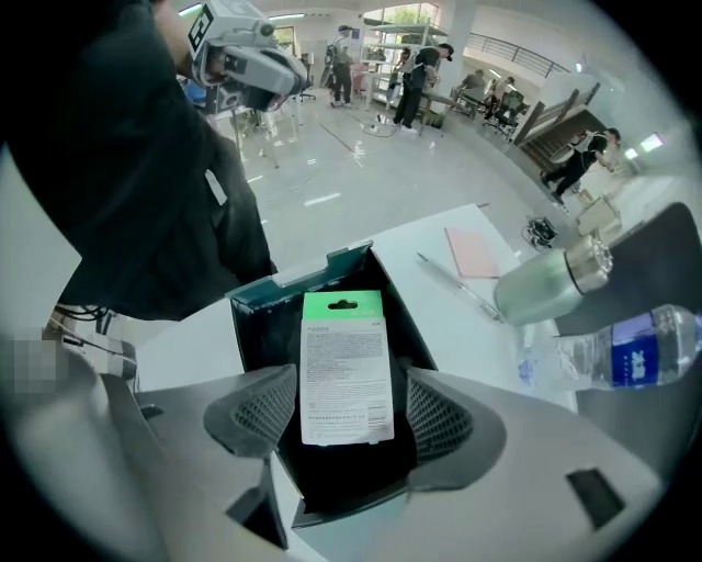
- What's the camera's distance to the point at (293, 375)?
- Depth: 10.1 centimeters.
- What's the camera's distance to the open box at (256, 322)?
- Depth: 14.4 centimeters.
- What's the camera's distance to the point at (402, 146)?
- Depth: 166.3 centimeters.
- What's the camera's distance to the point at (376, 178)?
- Depth: 135.8 centimeters.
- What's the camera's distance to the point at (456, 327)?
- Depth: 16.2 centimeters.
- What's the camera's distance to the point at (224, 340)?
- Depth: 15.0 centimeters.
